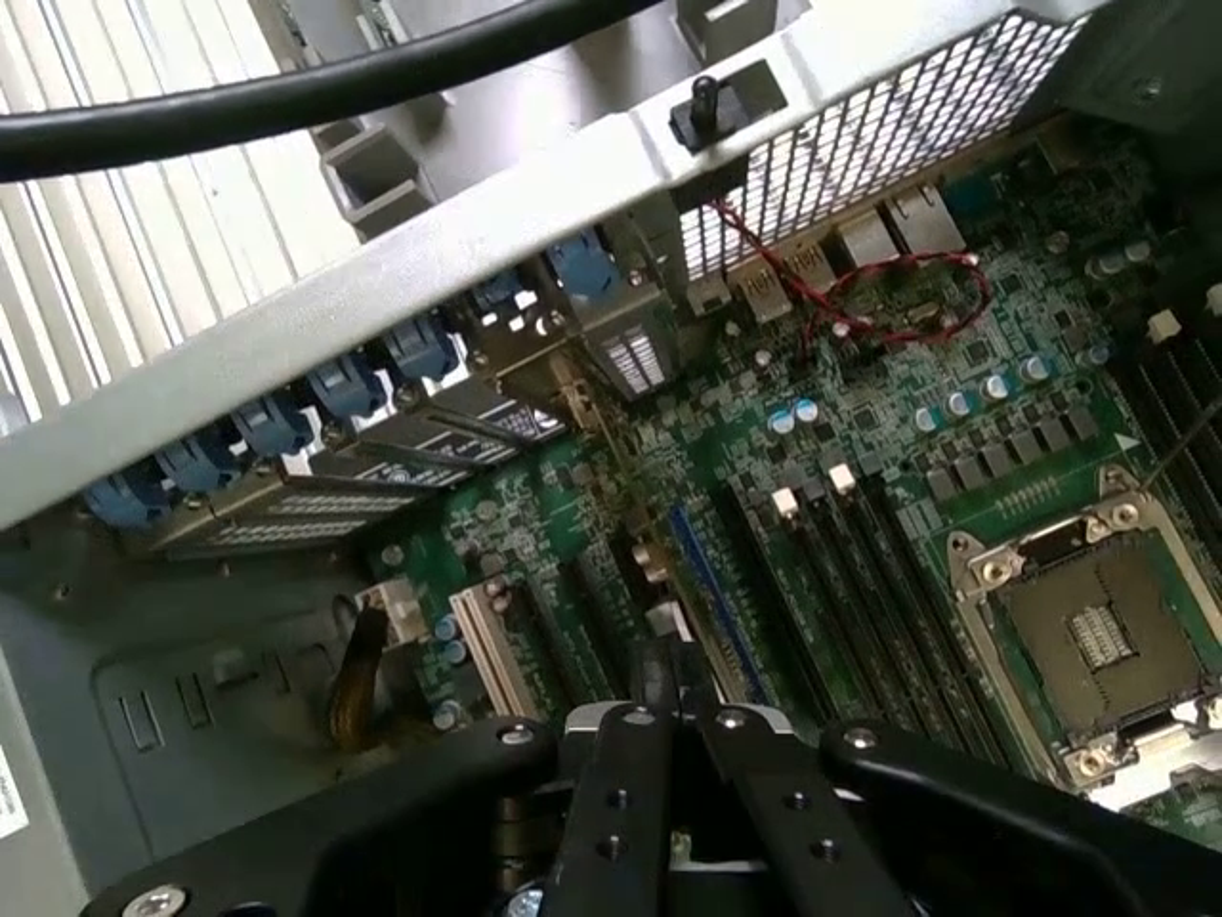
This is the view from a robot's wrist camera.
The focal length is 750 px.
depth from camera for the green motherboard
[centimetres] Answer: The camera sees the green motherboard at a depth of 26.2 centimetres.
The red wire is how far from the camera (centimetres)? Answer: Relative to the camera, the red wire sits at a depth of 17.0 centimetres.
